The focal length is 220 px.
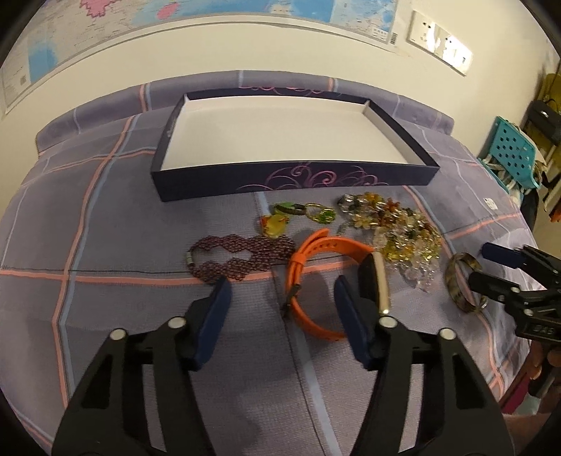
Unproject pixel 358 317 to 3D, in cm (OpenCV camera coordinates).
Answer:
(3.1, 3.7, 7.8)

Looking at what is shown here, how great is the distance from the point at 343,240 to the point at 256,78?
0.315m

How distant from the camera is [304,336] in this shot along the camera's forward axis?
11.2 cm

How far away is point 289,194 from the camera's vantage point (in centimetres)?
17.9

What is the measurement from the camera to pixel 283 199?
0.175 meters

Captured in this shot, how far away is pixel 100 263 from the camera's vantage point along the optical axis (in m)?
0.115

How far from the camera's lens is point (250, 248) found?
0.142m

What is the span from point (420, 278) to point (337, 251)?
74mm

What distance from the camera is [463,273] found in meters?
0.148

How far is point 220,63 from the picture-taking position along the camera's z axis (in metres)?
0.277

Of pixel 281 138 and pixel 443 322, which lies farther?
pixel 281 138

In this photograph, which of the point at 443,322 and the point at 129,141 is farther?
the point at 129,141

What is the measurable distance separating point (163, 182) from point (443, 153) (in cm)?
42.5

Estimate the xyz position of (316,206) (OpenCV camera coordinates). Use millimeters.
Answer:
(27, -16, 173)

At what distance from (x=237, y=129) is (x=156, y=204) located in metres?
0.132

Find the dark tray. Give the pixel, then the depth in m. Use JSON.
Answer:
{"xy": [294, 177], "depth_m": 0.171}

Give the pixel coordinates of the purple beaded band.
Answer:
[238, 255]

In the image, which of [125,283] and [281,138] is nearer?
[125,283]

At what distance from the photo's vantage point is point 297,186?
181 millimetres

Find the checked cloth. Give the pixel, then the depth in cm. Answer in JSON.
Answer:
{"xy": [122, 218], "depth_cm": 14.2}
